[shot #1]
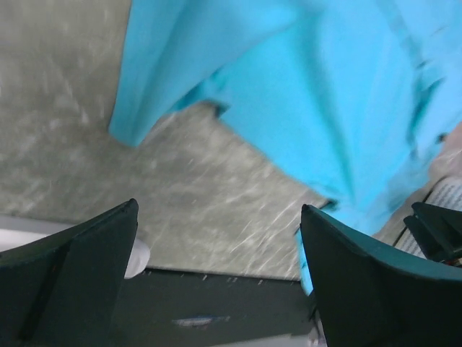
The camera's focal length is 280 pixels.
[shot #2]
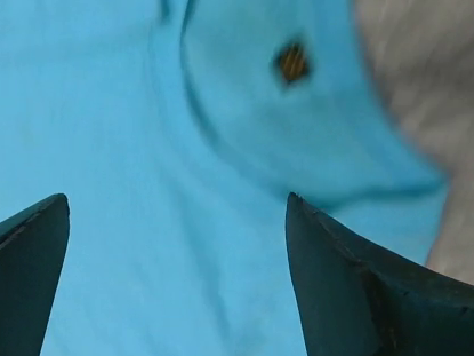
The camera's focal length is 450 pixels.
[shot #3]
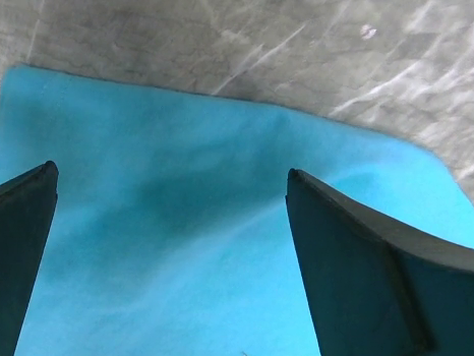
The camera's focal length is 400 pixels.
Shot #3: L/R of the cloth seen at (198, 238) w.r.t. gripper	right
